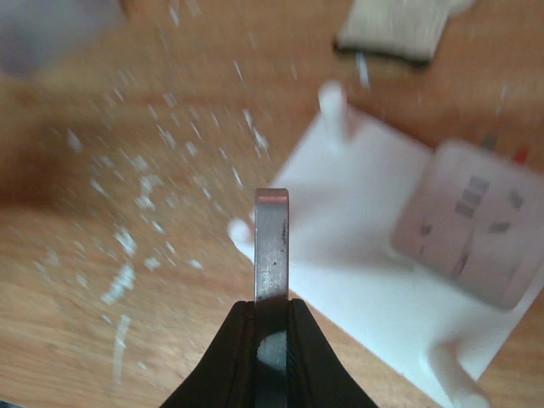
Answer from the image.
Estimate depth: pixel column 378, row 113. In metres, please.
0.228m
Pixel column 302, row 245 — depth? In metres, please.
0.213m
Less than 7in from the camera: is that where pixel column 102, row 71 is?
No
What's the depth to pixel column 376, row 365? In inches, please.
8.1in
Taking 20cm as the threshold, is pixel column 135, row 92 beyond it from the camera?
Yes
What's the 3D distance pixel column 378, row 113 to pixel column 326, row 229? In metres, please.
0.090m
